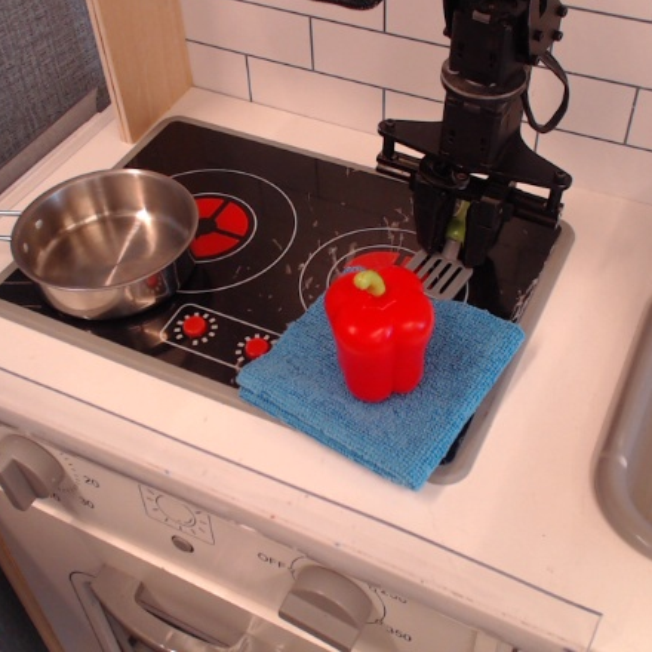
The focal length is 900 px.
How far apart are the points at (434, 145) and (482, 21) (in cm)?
7.8
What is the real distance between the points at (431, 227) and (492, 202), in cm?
4.2
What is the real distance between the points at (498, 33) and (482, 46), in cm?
1.1
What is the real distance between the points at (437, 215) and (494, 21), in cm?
11.8
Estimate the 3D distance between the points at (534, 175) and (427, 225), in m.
0.067
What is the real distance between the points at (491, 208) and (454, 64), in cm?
7.6
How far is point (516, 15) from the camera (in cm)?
39.3
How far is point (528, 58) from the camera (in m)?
0.404
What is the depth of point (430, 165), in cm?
46.5
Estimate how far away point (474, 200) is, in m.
0.467
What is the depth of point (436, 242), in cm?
49.6
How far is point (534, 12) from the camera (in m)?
0.382
